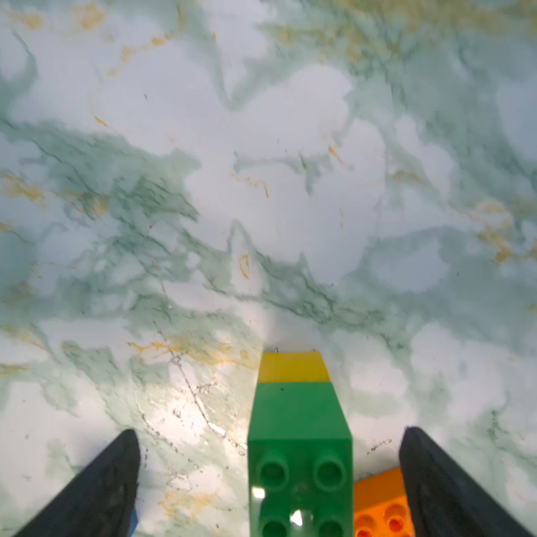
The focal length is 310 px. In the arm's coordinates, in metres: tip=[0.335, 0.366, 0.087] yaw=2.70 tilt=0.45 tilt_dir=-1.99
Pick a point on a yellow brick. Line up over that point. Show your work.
Yellow brick: pixel (283, 367)
Where the gripper would land: (264, 446)
Gap right in the picture ≈ 0.009 m
Gap up in the picture ≈ 0.007 m
Picture right, in the arm's axes = (cos(yaw), sin(yaw)) = (cos(2.70), sin(2.70)) = (-0.904, 0.427)
Picture up, in the arm's axes = (-sin(yaw), cos(yaw)) = (-0.427, -0.904)
Move = gap right · picture right + gap up · picture up = 0.009 · (-0.904, 0.427) + 0.007 · (-0.427, -0.904) = (-0.011, -0.002) m
Target = tip + move = (0.335, 0.366) + (-0.011, -0.002) = (0.324, 0.364) m
Length of the move = √((-0.011)² + (-0.002)²) = 0.011 m
Lined up already (within 0.02 m)? 0.011 < 0.02, so yes
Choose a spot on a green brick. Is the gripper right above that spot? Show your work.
Green brick: pixel (298, 430)
Where the gripper would land: (264, 446)
Gap right in the picture ≈ 0.010 m
Gap up in the picture ≈ 0.004 m
Picture right, in the arm's axes = (cos(yaw), sin(yaw)) = (cos(2.70), sin(2.70)) = (-0.904, 0.427)
Picture up, in the arm's axes = (-sin(yaw), cos(yaw)) = (-0.427, -0.904)
Move = gap right · picture right + gap up · picture up = 0.010 · (-0.904, 0.427) + 0.004 · (-0.427, -0.904) = (-0.011, 0.001) m
Target = tip + move = (0.335, 0.366) + (-0.011, 0.001) = (0.324, 0.367) m
Length of the move = √((-0.011)² + 0.001²) = 0.011 m
Lined up (within 0.02 m)? 0.011 < 0.02, so yes
